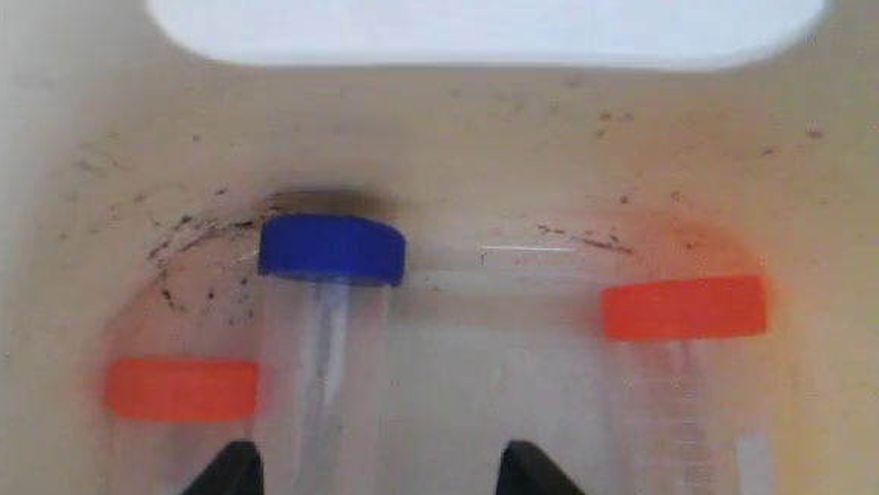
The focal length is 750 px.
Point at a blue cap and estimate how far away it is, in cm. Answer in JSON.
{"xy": [356, 250], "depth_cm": 16.6}
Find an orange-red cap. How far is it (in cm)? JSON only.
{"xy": [711, 305], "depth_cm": 16.9}
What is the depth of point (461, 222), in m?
0.18
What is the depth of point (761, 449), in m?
0.17
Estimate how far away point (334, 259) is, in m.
0.16
